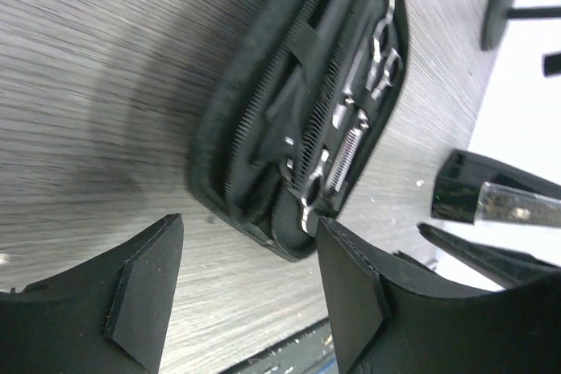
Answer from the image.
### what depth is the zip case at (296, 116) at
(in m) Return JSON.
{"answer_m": 0.203}

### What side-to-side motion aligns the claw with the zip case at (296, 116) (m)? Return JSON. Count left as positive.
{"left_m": -0.028}

